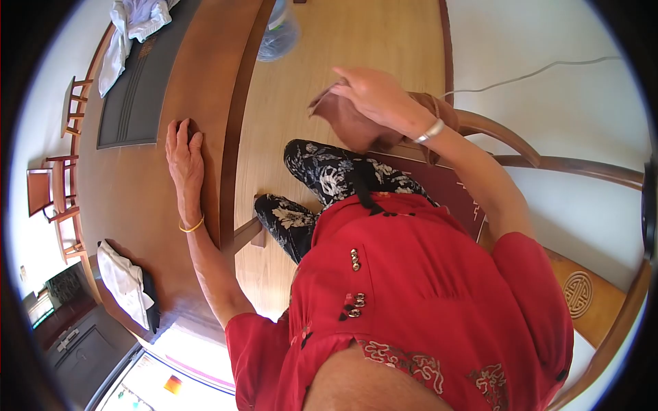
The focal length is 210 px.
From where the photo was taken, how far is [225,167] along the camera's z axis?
1.082ft

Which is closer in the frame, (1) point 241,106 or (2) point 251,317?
(2) point 251,317

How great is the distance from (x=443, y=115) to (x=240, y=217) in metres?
1.05

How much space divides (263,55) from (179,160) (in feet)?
2.82

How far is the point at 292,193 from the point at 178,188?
75.2 cm

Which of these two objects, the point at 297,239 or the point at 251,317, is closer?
the point at 251,317

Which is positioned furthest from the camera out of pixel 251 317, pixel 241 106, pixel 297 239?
pixel 297 239

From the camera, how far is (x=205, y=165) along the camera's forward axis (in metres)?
0.31

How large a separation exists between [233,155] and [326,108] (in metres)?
0.20

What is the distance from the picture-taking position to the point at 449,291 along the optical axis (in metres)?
0.15

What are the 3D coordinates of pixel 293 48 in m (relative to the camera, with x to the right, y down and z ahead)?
(-0.217, -0.834, 0.849)

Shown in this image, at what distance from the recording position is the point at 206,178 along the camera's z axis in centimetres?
31.5

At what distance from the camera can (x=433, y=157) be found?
324 millimetres

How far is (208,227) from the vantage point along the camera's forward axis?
330 millimetres

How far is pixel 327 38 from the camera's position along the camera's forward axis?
2.708ft

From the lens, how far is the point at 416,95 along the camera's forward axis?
11.57 inches

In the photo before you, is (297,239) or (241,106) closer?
(241,106)

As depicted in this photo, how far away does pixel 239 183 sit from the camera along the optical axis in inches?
39.43

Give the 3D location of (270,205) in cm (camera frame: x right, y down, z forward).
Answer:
(-19.3, -1.3, 61.8)

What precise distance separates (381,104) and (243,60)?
26.9cm

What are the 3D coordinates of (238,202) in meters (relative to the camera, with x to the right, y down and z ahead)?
(-0.508, -0.038, 1.036)

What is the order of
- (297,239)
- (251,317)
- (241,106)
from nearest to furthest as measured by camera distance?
1. (251,317)
2. (241,106)
3. (297,239)

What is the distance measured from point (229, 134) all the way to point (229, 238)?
203 millimetres
